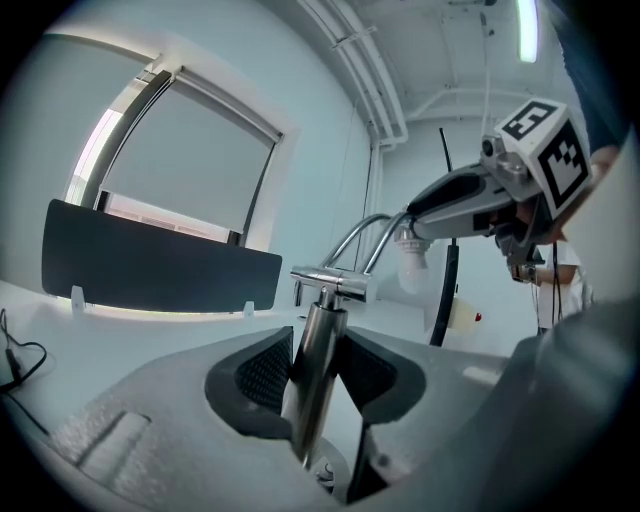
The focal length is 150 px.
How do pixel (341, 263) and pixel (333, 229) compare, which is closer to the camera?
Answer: pixel (333, 229)
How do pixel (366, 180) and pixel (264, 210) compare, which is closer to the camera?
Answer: pixel (264, 210)
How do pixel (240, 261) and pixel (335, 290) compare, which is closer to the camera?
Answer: pixel (335, 290)
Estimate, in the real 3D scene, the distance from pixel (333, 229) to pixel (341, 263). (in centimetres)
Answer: around 34.3 centimeters
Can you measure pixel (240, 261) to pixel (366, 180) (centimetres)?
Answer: around 159.8 centimeters
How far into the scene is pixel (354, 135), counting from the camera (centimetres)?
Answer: around 127.2 centimeters
